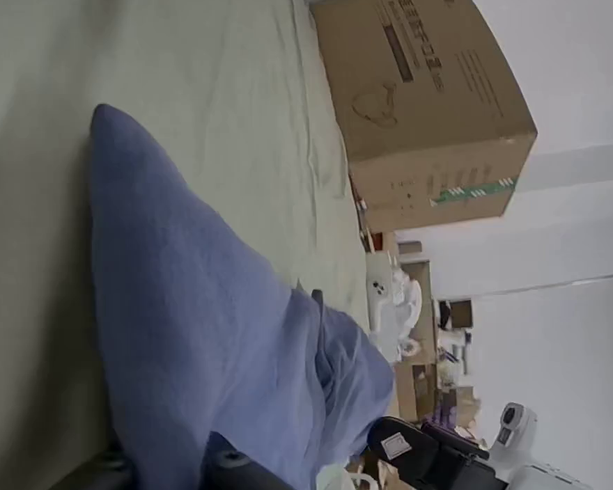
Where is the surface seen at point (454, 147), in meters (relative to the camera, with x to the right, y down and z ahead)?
(0.364, -0.229, 0.918)

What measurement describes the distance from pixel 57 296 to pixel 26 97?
2.51 inches

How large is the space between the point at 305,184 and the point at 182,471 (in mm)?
384

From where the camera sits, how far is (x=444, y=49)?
984 millimetres

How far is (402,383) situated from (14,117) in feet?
6.12

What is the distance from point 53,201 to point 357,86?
1027 mm

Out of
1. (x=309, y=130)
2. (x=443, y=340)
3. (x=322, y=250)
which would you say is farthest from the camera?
(x=443, y=340)

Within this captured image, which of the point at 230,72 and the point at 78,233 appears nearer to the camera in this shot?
the point at 78,233

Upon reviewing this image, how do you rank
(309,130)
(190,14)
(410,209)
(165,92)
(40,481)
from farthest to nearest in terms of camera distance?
(410,209) → (309,130) → (190,14) → (165,92) → (40,481)

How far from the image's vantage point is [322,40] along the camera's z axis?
1.09 m

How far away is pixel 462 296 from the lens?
10.853 ft

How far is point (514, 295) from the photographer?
137.35 inches

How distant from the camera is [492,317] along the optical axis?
11.394ft

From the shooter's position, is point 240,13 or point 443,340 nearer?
point 240,13

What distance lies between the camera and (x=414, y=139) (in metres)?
0.94

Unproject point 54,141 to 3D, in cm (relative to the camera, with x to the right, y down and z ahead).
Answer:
(-7.7, -3.5, 10.4)

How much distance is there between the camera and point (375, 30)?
1.05 meters

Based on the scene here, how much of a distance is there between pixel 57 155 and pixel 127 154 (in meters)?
0.02

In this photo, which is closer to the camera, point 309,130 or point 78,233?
point 78,233

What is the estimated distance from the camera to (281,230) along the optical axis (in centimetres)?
32.7

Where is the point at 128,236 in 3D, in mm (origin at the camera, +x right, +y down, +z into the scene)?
(-52, -3, 109)

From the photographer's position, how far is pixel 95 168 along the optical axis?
0.11m

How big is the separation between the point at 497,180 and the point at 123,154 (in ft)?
3.77
